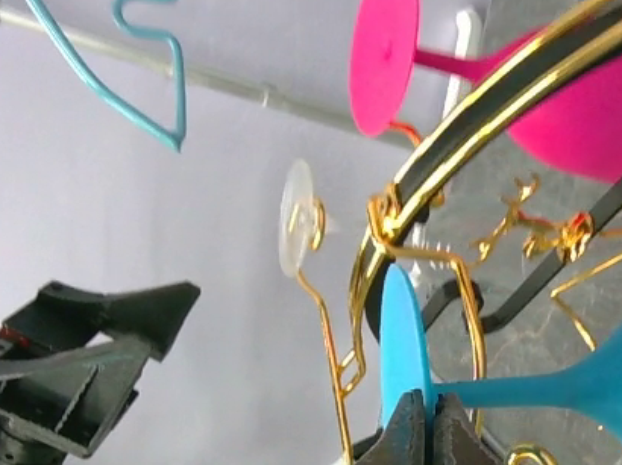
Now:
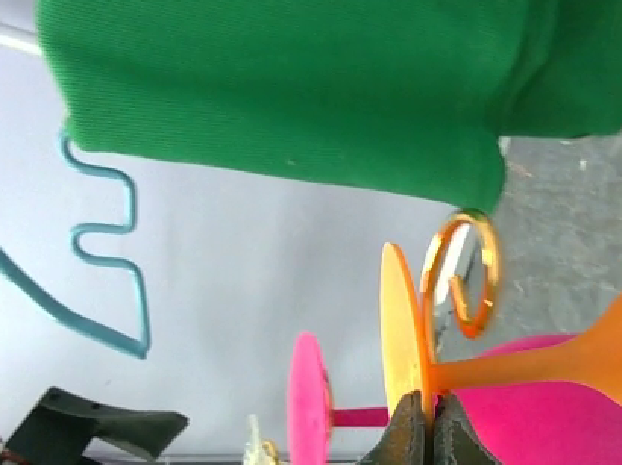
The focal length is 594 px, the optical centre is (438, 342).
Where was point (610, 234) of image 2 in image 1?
hidden
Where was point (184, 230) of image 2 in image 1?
[167, 222]
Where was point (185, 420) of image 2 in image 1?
[198, 290]
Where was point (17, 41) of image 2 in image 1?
[18, 19]
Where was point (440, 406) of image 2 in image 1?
on the gripper
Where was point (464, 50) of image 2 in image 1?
out of view
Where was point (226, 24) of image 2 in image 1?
out of view
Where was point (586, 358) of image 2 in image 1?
moved
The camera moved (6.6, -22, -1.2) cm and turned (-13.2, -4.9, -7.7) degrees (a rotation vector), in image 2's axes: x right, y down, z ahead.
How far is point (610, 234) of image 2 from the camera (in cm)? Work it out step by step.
Same point in image 1: hidden, so can't triangulate
Depth by eye: about 50.0 cm
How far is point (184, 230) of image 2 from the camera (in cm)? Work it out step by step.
Same point in image 1: (167, 222)
Lens distortion: small
Corrected for the turn = (167, 222) rotated by (13.2, 4.9, 7.7) degrees = (235, 42)
Shift in y = 42 - 230 = -188 px
Pixels from centre = 42 - 342 = -300 px
Depth = (focal length * move down - pixels from centre * move ahead) / shift = (594 * (-22) - (-300) * (-1.2)) / (-188) = (-13068 - 360) / (-188) = -13428 / (-188) = 71.4 cm
